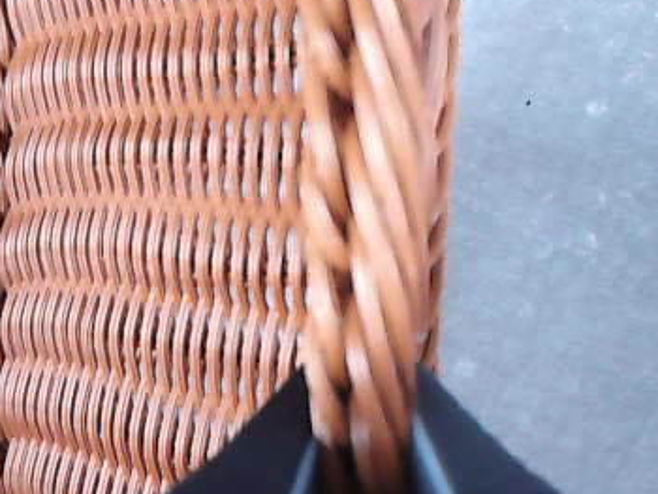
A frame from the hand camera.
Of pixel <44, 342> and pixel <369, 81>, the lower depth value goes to pixel <369, 81>.
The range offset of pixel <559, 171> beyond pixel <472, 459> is 393 millimeters.
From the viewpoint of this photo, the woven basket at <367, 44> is 102 millimeters away.
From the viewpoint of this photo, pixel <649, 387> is 424 millimeters away.
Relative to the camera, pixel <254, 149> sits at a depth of 185 millimeters.
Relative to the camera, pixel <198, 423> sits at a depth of 191 millimeters.
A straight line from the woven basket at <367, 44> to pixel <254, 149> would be 86 millimeters long.
